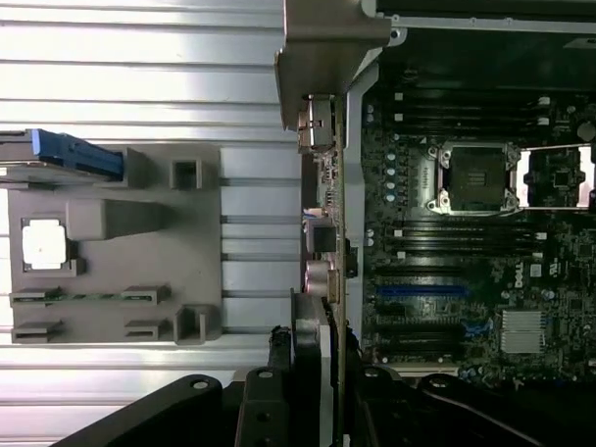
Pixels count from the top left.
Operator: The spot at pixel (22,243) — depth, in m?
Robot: 0.392 metres
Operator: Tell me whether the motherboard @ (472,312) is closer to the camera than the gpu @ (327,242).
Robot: no
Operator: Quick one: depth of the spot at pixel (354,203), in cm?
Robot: 24.2 centimetres
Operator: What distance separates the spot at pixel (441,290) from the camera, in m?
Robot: 0.398 metres
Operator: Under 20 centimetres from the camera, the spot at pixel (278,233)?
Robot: no
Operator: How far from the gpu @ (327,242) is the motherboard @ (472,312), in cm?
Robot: 33.5 centimetres
